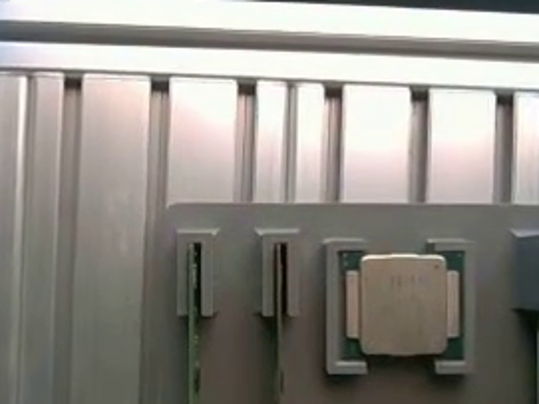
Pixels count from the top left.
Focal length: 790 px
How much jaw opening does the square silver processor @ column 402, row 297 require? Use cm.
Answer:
4.0
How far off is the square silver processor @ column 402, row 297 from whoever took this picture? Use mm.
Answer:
337
